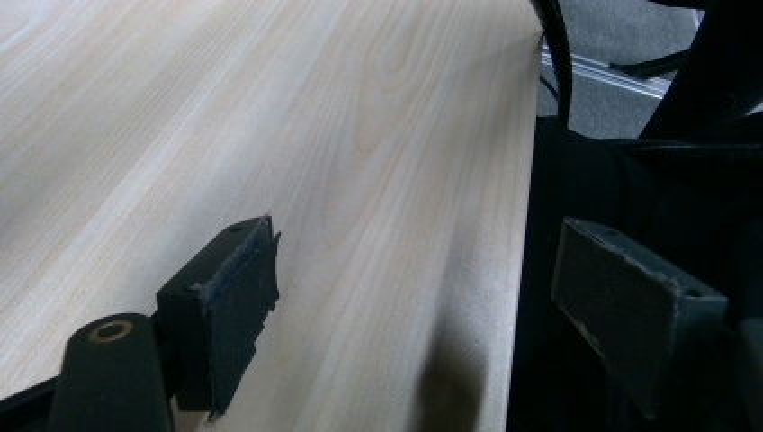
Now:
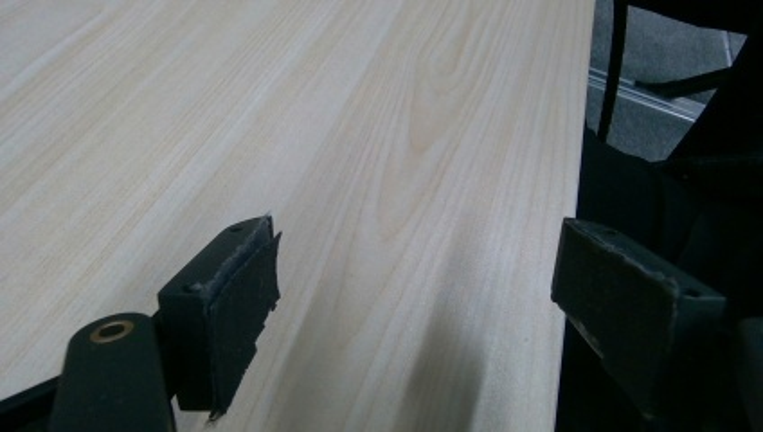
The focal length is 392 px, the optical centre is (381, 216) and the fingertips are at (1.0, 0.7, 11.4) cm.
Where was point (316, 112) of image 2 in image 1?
[258, 118]
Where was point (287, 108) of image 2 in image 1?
[227, 116]
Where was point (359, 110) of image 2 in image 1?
[303, 114]
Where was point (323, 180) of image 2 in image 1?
[264, 189]
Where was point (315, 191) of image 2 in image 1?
[257, 201]
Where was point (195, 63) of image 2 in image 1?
[130, 74]
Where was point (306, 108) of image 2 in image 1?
[248, 115]
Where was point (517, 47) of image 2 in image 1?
[467, 40]
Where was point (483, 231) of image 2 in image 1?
[431, 231]
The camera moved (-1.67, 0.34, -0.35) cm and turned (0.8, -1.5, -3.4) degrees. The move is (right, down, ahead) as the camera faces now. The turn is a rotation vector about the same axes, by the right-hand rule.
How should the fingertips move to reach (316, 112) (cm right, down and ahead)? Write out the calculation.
Same point in image 1: (258, 118)
Lens distortion: small
With the camera's turn undone = (258, 118) rotated by (-0.8, 1.5, 3.4) degrees = (275, 118)
Disparity in x = 275 - 316 = -41 px
Pixels from centre = 275 - 381 = -106 px
Depth = (focal length * move right - pixels from centre * move ahead) / disparity = (392 * (-1.67) - (-106) * (-0.35)) / (-41) = (-654.64 - 37.1) / (-41) = -691.74 / (-41) = 16.9 cm
Right of the camera = (x - centre x) * depth / focal length = (316 - 381) * 16.9 / 392 = -2.8 cm
Down from the camera = (y - centre y) * depth / focal length = (112 - 216) * 16.9 / 392 = -4.5 cm
Offset = (right, down, depth) - fingertips = (-2.8, -4.5, 16.9) - (1.0, 0.7, 11.4) = (-3.8, -5.2, 5.5) cm
Between the fingers? no
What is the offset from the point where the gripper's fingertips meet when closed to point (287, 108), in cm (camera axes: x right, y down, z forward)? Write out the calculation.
Same point in image 1: (227, 116)
Lens distortion: small
With the camera's turn undone = (227, 116) rotated by (-0.8, 1.5, 3.4) degrees = (245, 114)
Disparity in x = 245 - 287 = -42 px
Pixels from centre = 245 - 381 = -136 px
Depth = (focal length * move right - pixels from centre * move ahead) / disparity = (392 * (-1.67) - (-136) * (-0.35)) / (-42) = (-654.64 - 47.6) / (-42) = -702.24 / (-42) = 16.7 cm
Right of the camera = (x - centre x) * depth / focal length = (287 - 381) * 16.7 / 392 = -4.0 cm
Down from the camera = (y - centre y) * depth / focal length = (108 - 216) * 16.7 / 392 = -4.6 cm
Offset = (right, down, depth) - fingertips = (-4.0, -4.6, 16.7) - (1.0, 0.7, 11.4) = (-5.0, -5.3, 5.3) cm
Between the fingers? no
